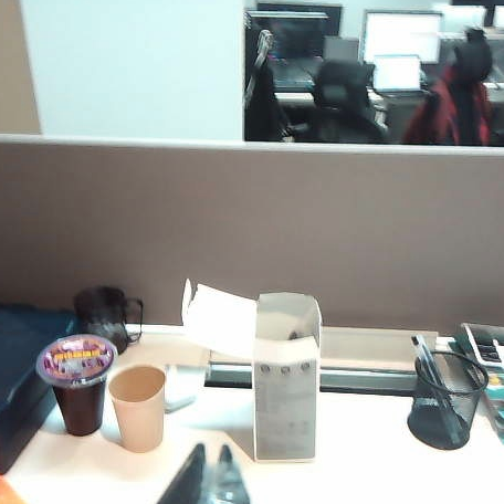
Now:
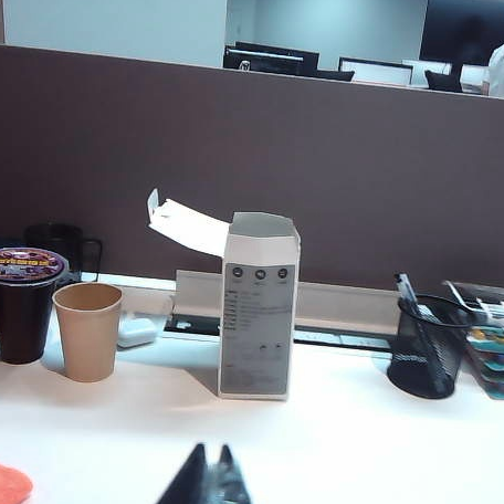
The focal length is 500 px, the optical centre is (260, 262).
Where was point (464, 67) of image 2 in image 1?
[498, 8]
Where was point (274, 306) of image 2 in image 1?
[299, 392]
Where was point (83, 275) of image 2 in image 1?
[128, 327]
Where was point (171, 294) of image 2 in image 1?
hidden
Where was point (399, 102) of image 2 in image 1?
[410, 164]
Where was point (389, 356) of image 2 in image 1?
[410, 400]
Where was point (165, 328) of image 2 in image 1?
[205, 384]
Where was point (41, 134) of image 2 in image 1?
[79, 213]
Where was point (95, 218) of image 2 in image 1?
[134, 280]
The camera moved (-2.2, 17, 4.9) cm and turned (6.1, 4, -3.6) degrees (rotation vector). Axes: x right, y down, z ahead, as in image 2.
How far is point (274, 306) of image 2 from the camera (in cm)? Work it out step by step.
In image 1: (299, 392)
Lens distortion: small
Without the rotation = (299, 392) rotated by (-6.1, -4, 3.6) degrees = (255, 451)
Parallax in y = 451 - 306 = 145 px
Pixels from centre = 451 - 262 = 189 px
Depth = (focal length * move down - pixels from centre * move ahead) / parallax = (500 * 17 - 189 * 4.9) / 145 = (8500 - 926.1) / 145 = 7573.9 / 145 = 52.2 cm
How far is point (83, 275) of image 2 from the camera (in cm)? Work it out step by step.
In image 1: (128, 327)
Lens distortion: small
Without the rotation = (128, 327) rotated by (-6.1, -4, 3.6) degrees = (81, 374)
Parallax in y = 374 - 275 = 99 px
Pixels from centre = 374 - 262 = 112 px
Depth = (focal length * move down - pixels from centre * move ahead) / parallax = (500 * 17 - 112 * 4.9) / 99 = (8500 - 548.8) / 99 = 7951.2 / 99 = 80.3 cm
